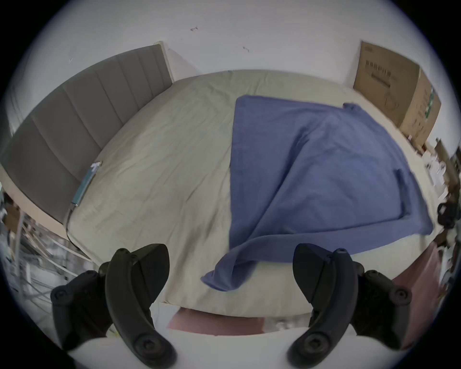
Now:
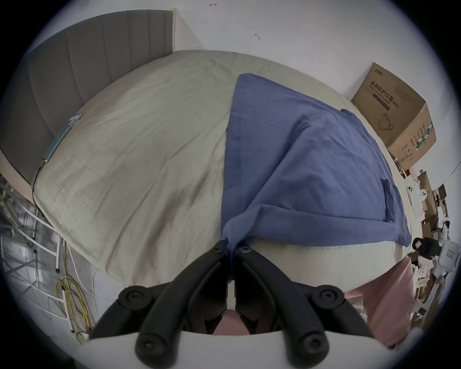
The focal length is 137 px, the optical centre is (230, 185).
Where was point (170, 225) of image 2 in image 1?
[192, 255]
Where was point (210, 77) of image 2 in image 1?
[210, 109]
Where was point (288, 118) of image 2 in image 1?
[287, 137]
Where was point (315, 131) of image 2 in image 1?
[314, 143]
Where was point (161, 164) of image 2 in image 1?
[179, 206]
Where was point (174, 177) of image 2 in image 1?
[191, 217]
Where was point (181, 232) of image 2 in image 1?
[200, 260]
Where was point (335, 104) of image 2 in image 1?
[336, 101]
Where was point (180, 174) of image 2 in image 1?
[196, 214]
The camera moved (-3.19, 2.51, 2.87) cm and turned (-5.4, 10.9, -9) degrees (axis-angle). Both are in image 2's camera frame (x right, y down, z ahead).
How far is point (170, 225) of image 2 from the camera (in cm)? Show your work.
Match in image 1: (192, 255)
Lens distortion: too large to triangulate
Depth by eye ≈ 12.1 cm
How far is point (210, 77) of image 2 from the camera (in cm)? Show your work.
Match in image 1: (210, 109)
Lens distortion: too large to triangulate
Depth by eye ≈ 30.4 cm
